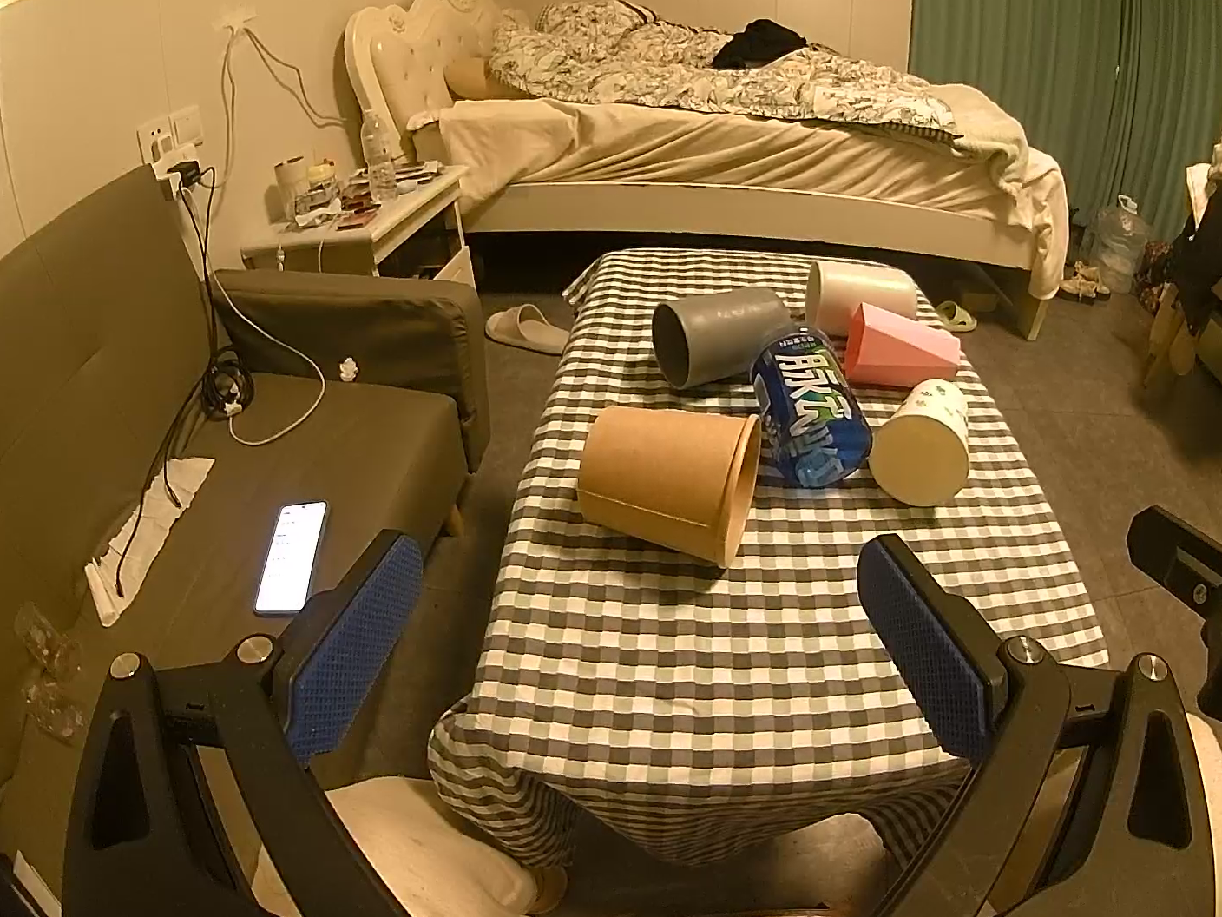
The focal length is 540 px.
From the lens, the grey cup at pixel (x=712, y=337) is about 0.40 m away.
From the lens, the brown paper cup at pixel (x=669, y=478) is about 0.27 m away.
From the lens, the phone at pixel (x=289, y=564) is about 0.50 m away.
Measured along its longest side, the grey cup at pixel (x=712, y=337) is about 0.12 m.
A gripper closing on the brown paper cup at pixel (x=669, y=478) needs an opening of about 0.07 m.
